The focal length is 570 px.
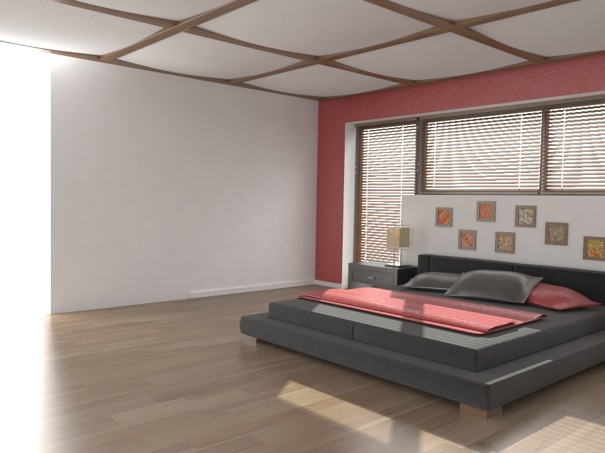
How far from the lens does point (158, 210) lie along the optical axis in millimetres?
6074

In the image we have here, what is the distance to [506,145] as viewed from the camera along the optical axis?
581 cm

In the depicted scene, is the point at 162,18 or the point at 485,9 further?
the point at 162,18

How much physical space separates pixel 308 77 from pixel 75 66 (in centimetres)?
224

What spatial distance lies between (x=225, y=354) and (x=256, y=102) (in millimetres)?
3659

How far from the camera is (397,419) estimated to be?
9.61ft

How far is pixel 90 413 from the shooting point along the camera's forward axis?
2937mm

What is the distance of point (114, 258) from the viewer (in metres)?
5.77

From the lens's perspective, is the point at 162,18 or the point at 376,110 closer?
the point at 162,18

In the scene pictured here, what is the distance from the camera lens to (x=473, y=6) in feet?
11.7

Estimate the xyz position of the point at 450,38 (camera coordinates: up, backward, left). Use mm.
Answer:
(1437, -4372, -1129)

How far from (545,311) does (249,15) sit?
10.00 ft

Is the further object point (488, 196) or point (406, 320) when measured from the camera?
point (488, 196)

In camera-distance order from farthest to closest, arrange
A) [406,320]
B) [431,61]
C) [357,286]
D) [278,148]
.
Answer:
[278,148], [357,286], [431,61], [406,320]

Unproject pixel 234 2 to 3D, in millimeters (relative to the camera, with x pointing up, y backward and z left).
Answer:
(1419, -3609, 428)

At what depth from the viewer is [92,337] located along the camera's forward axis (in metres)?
4.52

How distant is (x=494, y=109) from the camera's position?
5.82 meters

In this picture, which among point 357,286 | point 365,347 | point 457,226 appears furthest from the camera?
point 357,286

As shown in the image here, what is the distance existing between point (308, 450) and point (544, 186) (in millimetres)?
3948

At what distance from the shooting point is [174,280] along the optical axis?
6.24 meters

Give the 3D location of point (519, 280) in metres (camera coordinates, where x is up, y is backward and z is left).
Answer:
(-0.44, -4.66, -1.77)

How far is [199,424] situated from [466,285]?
2.83m

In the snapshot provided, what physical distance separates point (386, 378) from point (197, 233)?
3510mm
